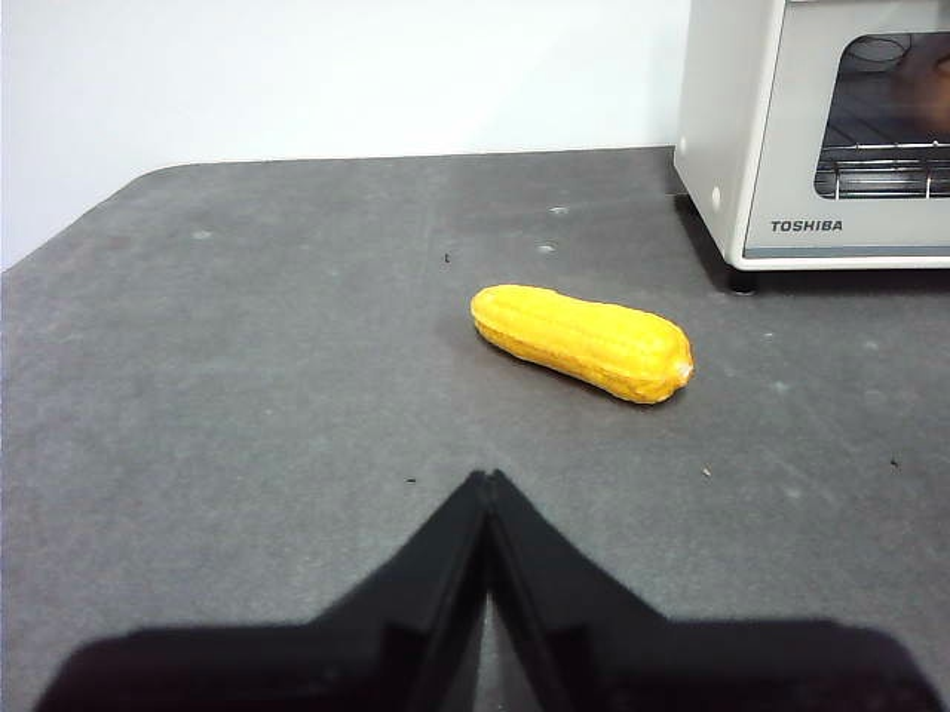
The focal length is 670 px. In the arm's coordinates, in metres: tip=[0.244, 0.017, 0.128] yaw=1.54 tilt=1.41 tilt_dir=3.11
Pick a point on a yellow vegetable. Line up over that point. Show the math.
Yellow vegetable: pixel (621, 349)
Spot straight below the gripper: below the picture
Gap right in the picture ~ 0.064 m
Gap up in the picture ~ 0.197 m
Picture right, in the arm's axes = (cos(yaw), sin(yaw)) = (cos(1.54), sin(1.54)) = (0.031, 1.000)
Picture up, in the arm's axes = (-sin(yaw), cos(yaw)) = (-1.000, 0.031)
Move = gap right * picture right + gap up * picture up = 0.064 * (0.031, 1.000) + 0.197 * (-1.000, 0.031) = (-0.195, 0.070) m
Goal = tip + move = (0.244, 0.017) + (-0.195, 0.070) = (0.049, 0.087) m
Distance to move = sqrt((-0.195)**2 + 0.070**2) = 0.207 m
Already lined up (within 0.02 m)? 0.207 >= 0.02, so no
